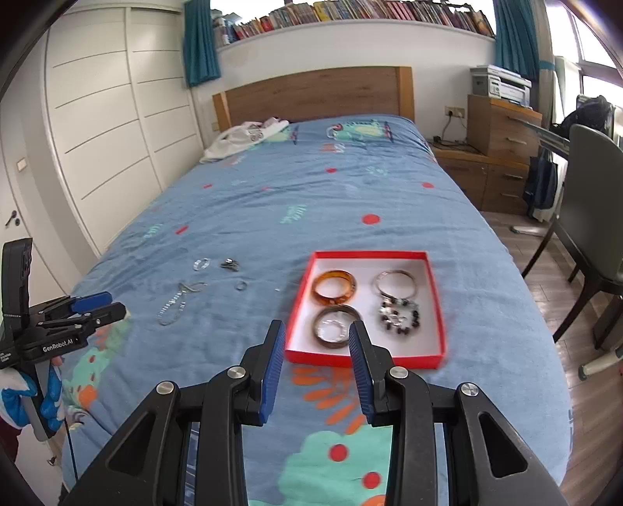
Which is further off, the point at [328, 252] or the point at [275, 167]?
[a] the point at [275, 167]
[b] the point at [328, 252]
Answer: a
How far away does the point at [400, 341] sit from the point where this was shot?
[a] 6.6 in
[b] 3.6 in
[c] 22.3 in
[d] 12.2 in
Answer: d
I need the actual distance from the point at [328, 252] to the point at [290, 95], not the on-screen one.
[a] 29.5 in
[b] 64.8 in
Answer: b
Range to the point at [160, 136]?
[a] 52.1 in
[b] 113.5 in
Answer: a
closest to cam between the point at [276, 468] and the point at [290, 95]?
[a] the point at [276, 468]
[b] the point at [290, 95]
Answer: a
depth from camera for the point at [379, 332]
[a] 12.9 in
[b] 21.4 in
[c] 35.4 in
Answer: a
